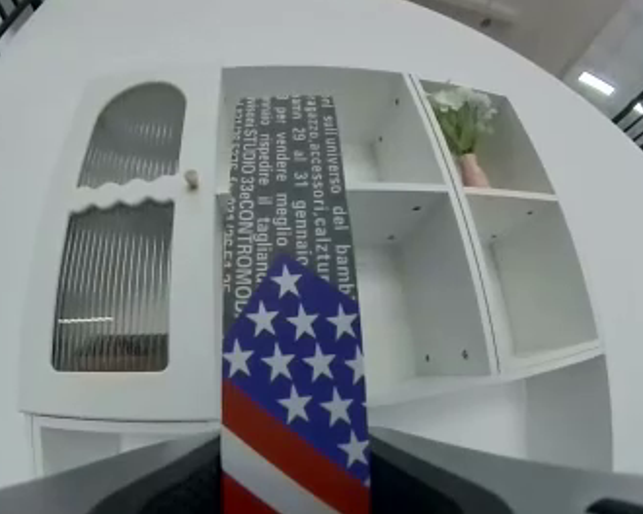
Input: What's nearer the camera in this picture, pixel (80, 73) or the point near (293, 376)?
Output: point near (293, 376)
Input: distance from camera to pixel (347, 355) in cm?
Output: 9.0
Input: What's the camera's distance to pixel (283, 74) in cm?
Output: 57.1
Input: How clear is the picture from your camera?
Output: The image is evenly lit but somewhat soft, with visible wide-angle distortion.
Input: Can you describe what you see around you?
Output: You are facing a white shelving unit with open compartments and a ribbed glass door on the left. A pinkish vase of white flowers with green leaves stands in the upper right compartment. In front of you, a long flat panel shows white stars on blue, red and white stripes, and white printed text on a dark grey background.
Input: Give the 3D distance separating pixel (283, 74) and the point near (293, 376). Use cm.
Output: 64.7
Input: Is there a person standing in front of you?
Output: No, nobody is visible.
